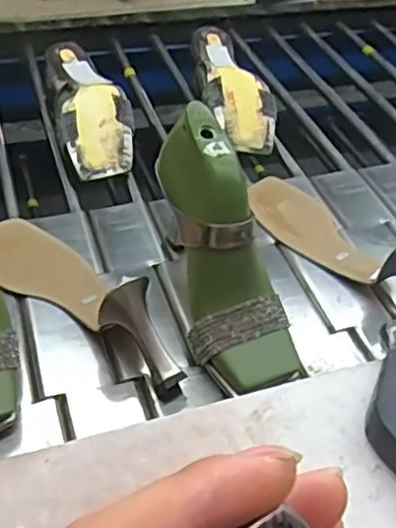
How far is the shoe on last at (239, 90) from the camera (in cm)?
82.9
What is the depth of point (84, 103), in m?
0.74
